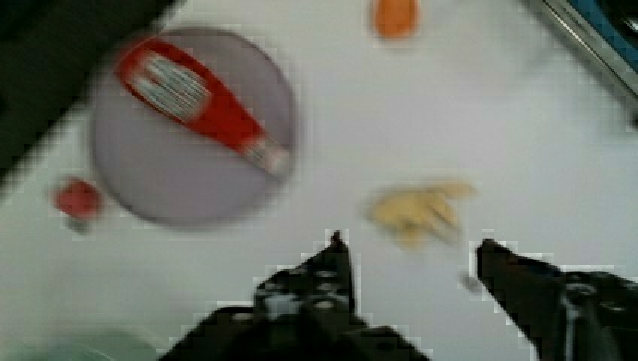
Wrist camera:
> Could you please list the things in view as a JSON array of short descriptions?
["red bottle-shaped item with a pale label", "round greyish-purple plate", "small orange object", "small red object", "yellow-tan object with several prongs", "black gripper fingers", "pale greenish rounded object", "metallic-edged object in the top right corner", "dark object in the top left corner", "white surface"]
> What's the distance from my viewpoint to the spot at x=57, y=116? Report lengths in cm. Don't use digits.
one hundred thirty-four centimetres
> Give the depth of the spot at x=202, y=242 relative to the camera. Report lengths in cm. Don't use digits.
fifty-nine centimetres
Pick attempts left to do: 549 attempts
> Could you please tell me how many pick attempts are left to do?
There are 549 attempts left to do.
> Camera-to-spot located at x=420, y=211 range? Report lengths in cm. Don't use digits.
fifty-nine centimetres
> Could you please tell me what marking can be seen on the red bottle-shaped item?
It has a pale, whitish label with markings too blurry to read.
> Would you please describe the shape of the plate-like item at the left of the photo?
It is round.
